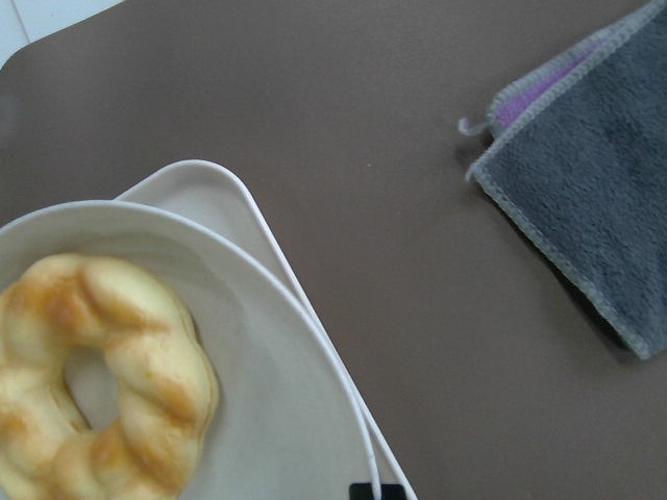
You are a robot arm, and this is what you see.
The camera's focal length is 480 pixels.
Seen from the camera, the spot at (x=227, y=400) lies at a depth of 7.6 inches.
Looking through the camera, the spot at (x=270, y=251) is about 9.5 inches away.
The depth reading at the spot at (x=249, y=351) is 7.4 inches.
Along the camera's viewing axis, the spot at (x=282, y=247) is 9.6 inches out.
